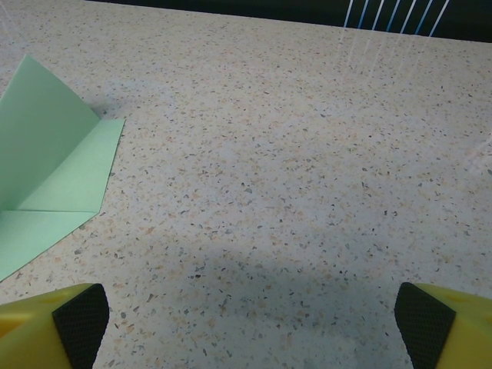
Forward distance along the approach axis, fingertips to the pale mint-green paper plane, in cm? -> 14.2 centimetres
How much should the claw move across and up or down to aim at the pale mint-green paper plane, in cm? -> left: 14.2 centimetres, then up: 0.2 centimetres
